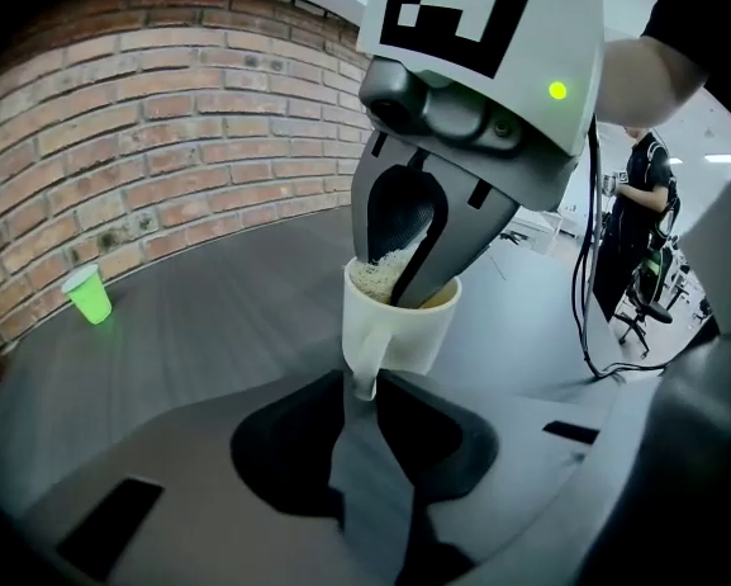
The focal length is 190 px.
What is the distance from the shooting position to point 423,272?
0.119 m

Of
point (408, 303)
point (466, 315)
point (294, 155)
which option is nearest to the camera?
point (408, 303)

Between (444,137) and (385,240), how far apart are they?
7.8 centimetres

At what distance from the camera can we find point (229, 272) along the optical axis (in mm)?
301

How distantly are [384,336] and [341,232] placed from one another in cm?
43.0

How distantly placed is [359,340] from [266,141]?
1.964 ft

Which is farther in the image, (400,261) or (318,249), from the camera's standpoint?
(318,249)

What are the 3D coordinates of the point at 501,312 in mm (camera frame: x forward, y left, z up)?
(245, -195, -31)

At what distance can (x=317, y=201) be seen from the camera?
25.00 inches

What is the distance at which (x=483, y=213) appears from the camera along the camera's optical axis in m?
0.091

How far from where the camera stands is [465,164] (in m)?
0.084

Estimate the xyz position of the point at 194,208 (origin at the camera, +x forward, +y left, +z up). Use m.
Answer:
(0.350, 0.421, 0.201)

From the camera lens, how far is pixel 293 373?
0.542 ft

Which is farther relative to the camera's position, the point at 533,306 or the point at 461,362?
the point at 533,306

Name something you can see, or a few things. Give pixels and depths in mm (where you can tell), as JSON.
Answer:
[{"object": "white cup", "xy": [407, 329], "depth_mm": 96}, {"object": "person", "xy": [640, 195]}, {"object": "scrubber", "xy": [379, 264], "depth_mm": 139}]

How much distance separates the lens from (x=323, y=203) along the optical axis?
662mm

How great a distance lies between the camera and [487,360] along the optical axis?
7.12 inches

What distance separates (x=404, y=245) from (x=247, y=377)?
184 mm
